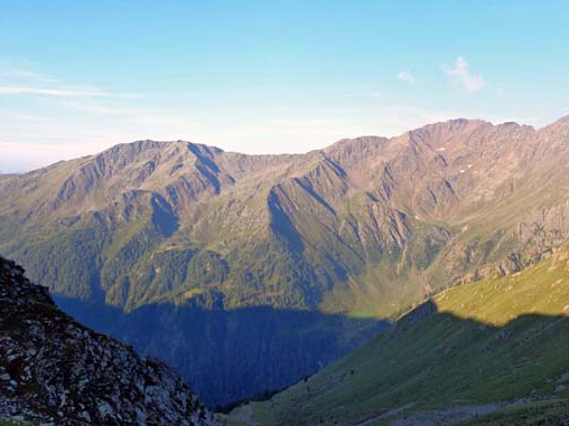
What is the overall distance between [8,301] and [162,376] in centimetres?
1989

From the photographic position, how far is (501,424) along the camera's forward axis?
224 feet

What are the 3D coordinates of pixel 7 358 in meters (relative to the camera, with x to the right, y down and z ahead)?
(-21.83, 11.52, 36.07)

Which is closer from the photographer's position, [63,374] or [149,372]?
[63,374]

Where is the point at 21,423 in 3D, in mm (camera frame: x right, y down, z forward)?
(-15910, 12785, 27499)

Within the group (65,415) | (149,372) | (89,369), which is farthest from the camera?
(149,372)

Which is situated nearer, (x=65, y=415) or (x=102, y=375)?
(x=65, y=415)

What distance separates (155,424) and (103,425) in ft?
27.7

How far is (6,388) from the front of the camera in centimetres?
3366

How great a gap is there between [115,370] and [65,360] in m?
6.79

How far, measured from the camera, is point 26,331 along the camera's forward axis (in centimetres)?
4037

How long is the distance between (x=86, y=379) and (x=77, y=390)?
5.79ft

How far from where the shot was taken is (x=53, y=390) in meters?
35.7

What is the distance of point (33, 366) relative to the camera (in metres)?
36.4

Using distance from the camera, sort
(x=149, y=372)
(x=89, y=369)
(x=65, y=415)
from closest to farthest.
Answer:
(x=65, y=415) → (x=89, y=369) → (x=149, y=372)

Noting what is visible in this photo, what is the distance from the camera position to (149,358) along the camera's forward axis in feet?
185

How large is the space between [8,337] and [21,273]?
13408 millimetres

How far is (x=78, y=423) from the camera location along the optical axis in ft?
108

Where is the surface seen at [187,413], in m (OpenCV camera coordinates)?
(-11.56, 23.98, 54.10)

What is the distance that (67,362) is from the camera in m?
39.0

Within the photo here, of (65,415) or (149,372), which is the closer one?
(65,415)

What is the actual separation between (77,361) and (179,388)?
19702 millimetres

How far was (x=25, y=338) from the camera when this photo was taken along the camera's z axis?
3934cm
